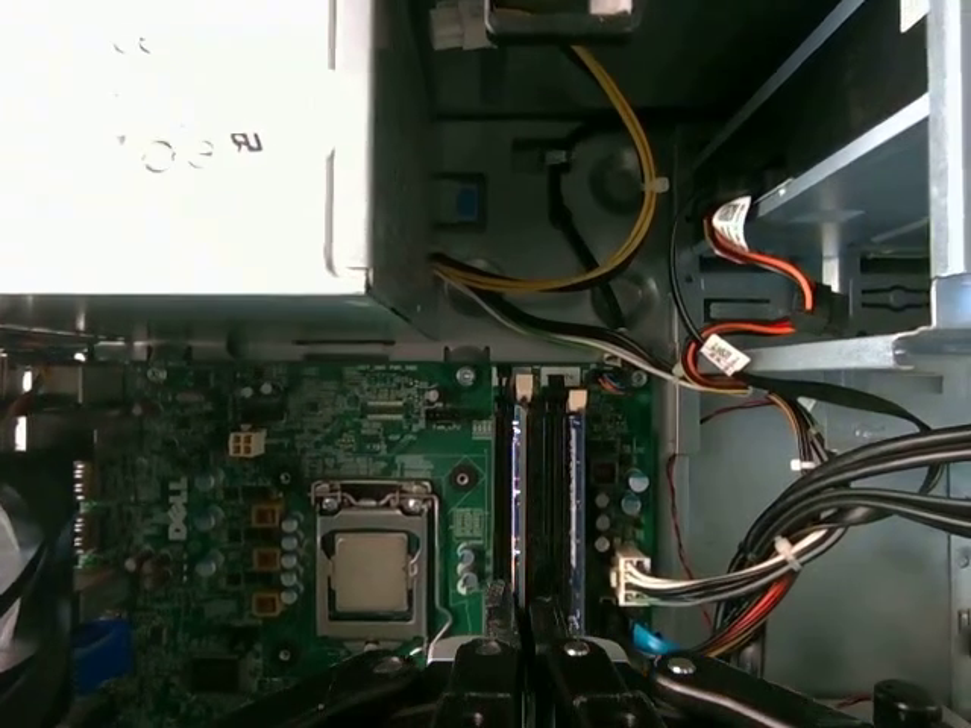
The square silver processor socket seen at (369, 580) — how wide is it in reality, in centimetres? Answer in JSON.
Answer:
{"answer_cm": 3.1}
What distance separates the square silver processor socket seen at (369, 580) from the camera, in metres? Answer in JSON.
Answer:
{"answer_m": 0.247}
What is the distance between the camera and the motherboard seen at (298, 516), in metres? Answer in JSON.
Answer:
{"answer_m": 0.252}
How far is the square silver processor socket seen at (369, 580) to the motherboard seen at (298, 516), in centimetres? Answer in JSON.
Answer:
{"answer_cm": 4.0}
